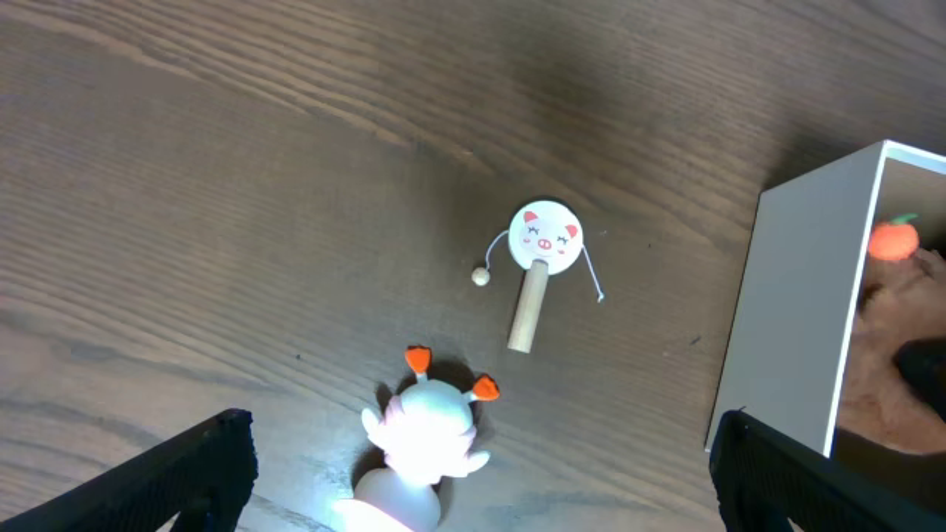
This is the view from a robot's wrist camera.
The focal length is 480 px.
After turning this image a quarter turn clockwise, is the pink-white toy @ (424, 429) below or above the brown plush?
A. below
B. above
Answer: B.
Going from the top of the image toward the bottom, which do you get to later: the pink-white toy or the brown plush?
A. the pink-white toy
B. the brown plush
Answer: A.
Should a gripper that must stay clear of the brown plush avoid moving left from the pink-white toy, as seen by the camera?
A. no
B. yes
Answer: A.
